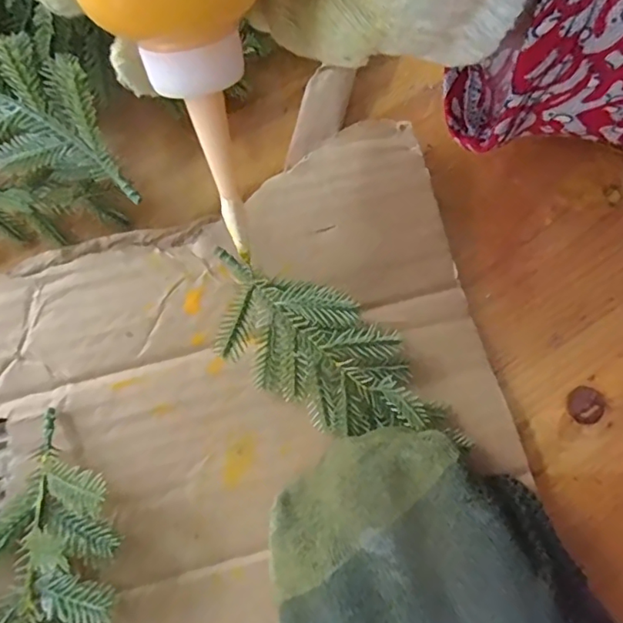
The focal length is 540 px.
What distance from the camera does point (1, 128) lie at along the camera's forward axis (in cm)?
21.3

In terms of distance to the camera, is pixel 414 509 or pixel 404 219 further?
pixel 404 219

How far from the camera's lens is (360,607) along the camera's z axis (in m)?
0.18

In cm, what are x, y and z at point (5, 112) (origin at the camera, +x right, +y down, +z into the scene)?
(-12.3, -8.0, 21.2)

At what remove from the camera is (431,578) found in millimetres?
171

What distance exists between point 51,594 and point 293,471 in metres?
0.09

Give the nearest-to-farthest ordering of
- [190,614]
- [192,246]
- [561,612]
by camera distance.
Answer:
1. [561,612]
2. [190,614]
3. [192,246]

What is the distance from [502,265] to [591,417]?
7.4cm

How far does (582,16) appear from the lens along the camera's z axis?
0.559ft

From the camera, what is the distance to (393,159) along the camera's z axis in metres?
0.24

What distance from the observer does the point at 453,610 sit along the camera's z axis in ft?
0.54

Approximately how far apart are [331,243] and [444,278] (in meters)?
0.05

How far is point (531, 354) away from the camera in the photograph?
235mm

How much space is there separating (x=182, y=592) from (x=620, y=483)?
0.588ft

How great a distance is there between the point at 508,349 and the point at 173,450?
0.483 ft

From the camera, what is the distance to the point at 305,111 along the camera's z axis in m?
0.25

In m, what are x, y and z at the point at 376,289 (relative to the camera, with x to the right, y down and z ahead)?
(0.028, -0.010, 0.234)

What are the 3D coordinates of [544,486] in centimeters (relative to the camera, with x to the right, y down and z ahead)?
(9.6, 7.1, 22.4)

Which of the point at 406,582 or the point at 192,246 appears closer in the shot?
the point at 406,582

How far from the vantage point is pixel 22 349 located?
224 millimetres

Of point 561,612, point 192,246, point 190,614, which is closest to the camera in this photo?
point 561,612

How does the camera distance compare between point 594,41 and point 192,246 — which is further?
point 192,246

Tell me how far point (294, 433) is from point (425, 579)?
0.07 metres
